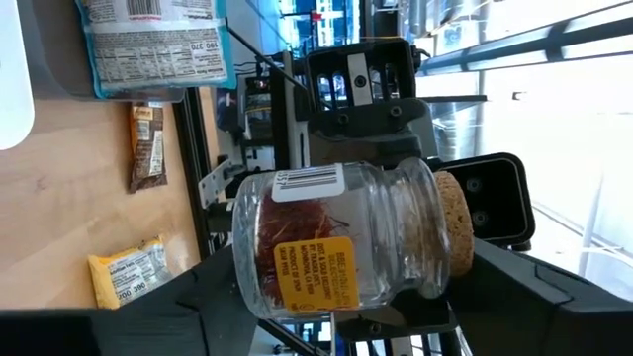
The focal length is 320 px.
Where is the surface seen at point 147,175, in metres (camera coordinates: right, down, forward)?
(-0.221, -0.008, 0.411)

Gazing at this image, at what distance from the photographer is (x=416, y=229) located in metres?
0.07

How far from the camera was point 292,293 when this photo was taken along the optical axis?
2.95 inches

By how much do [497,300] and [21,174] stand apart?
33.4 cm

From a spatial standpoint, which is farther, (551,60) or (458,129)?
(458,129)

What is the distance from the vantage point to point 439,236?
0.07 metres

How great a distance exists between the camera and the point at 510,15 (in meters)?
3.20

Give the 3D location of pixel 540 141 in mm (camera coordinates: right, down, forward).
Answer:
(2160, -385, 3093)

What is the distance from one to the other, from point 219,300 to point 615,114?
3153mm

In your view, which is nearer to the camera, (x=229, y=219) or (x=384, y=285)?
(x=384, y=285)

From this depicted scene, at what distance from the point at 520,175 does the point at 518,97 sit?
3899mm

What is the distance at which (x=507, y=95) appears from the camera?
140.37 inches

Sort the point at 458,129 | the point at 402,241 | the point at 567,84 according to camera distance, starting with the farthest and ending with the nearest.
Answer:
the point at 458,129 → the point at 567,84 → the point at 402,241

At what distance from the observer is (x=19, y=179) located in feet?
0.82

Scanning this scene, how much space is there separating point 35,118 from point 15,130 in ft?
0.41

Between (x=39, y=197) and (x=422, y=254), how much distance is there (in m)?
0.32

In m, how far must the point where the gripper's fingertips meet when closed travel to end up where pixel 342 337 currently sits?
0.06

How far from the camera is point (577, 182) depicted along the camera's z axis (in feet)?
8.77

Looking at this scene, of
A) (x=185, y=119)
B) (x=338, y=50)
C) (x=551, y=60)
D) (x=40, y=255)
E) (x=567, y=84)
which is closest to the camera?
(x=338, y=50)

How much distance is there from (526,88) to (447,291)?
390.5 cm

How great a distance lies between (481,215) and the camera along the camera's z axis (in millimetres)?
172

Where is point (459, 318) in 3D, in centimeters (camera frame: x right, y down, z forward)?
(3.9, 3.9, 8.9)

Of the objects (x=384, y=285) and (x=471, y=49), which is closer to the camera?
(x=384, y=285)

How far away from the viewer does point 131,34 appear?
12.39 inches

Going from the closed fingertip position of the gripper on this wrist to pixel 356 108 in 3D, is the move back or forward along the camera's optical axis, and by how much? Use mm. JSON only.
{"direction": "forward", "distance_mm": 41}

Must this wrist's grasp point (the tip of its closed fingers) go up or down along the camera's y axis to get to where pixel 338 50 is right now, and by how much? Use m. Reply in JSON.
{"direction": "up", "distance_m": 0.086}

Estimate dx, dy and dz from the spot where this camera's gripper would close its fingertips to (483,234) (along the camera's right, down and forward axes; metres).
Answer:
(0.079, 0.010, 0.063)
